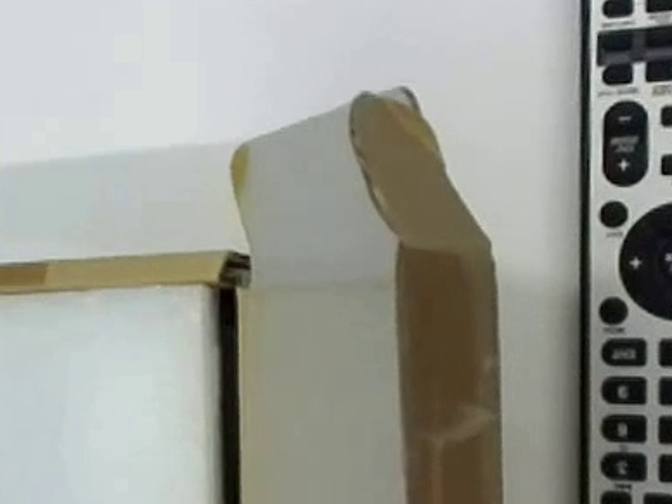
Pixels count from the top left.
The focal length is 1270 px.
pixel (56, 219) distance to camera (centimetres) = 43
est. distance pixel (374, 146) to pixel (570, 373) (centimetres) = 11
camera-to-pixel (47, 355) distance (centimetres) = 38
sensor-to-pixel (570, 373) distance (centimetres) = 37
